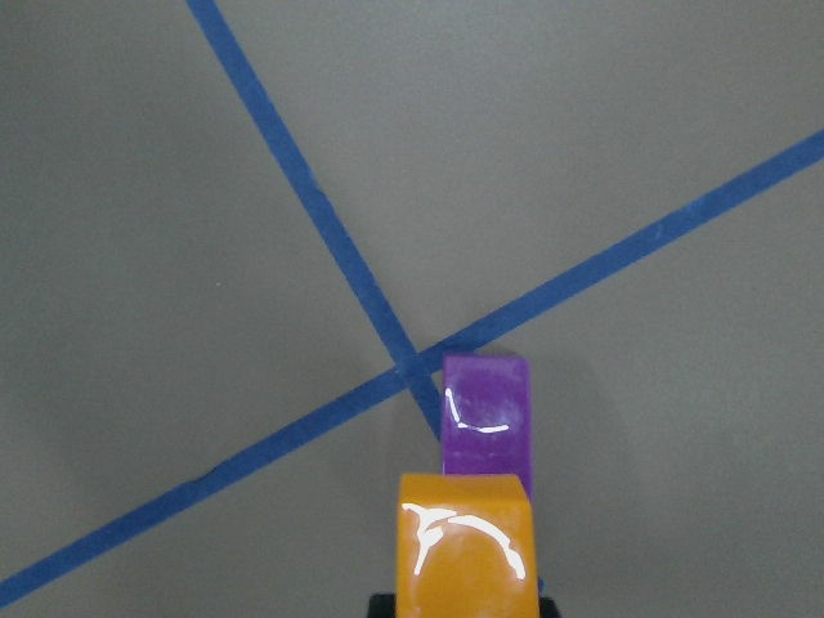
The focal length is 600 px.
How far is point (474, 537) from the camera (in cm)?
14.7
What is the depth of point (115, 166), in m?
0.242
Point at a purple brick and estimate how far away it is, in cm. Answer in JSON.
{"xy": [486, 417], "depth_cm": 21.0}
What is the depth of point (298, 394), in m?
0.239
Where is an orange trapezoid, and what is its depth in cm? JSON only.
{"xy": [464, 547], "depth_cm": 14.7}
